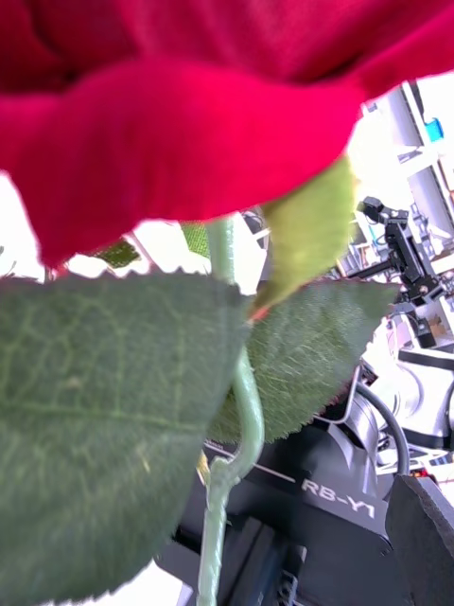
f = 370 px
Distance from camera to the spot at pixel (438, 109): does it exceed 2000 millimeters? Yep.
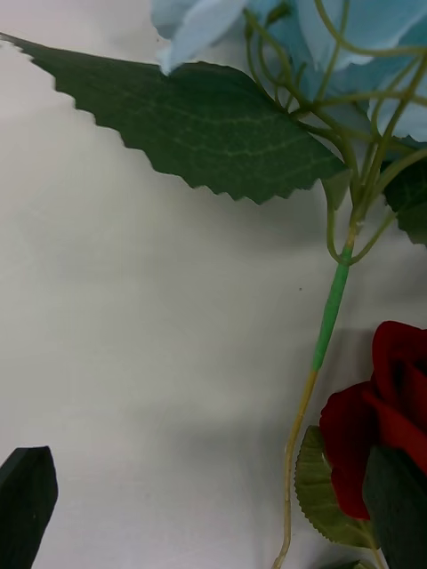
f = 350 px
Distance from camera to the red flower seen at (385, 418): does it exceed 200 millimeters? Nope.
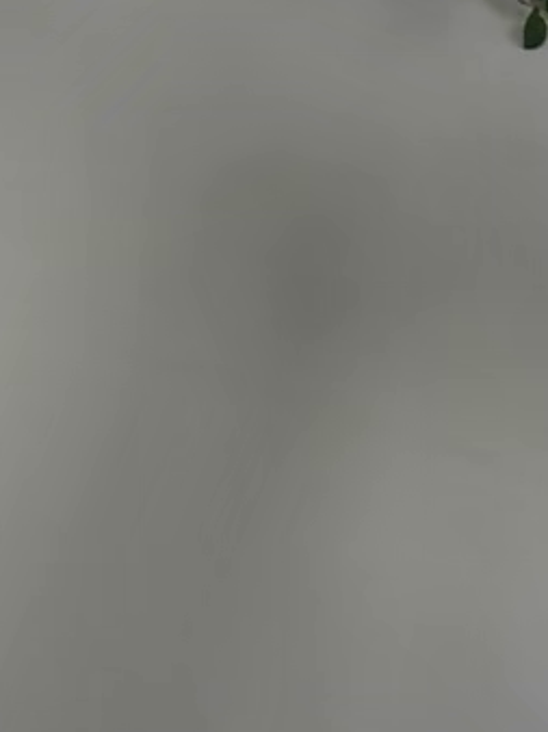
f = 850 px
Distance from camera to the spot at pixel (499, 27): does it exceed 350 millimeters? Yep.
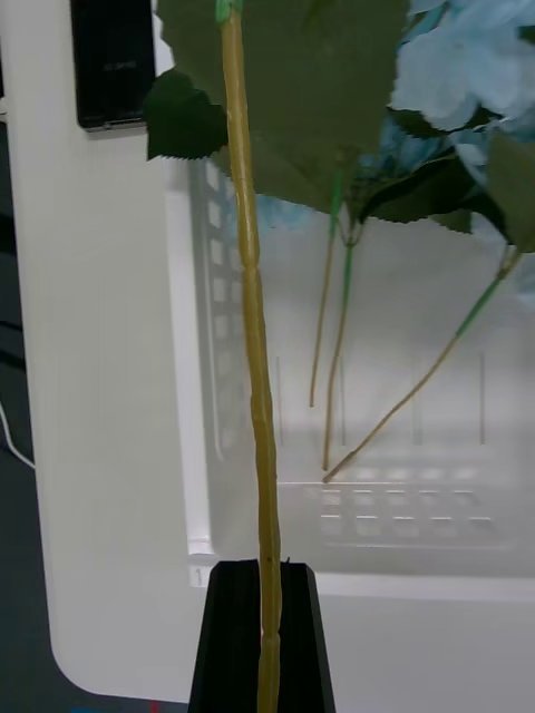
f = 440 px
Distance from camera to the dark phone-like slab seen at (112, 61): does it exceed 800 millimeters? Nope.
